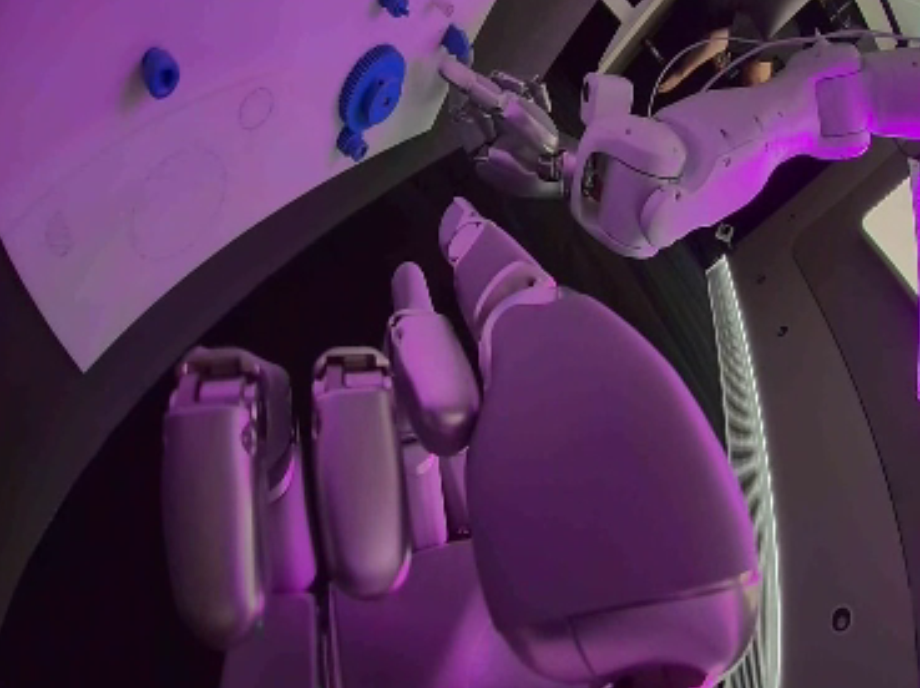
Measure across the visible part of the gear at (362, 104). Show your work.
Actual size: about 7.6 cm
Endpoints: (337, 143), (398, 52)
Size in pixels = sqrt((398 - 337)^2 + (143 - 52)^2) = 110 px
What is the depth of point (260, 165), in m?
0.175
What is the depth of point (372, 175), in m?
0.350
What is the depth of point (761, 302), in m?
1.963
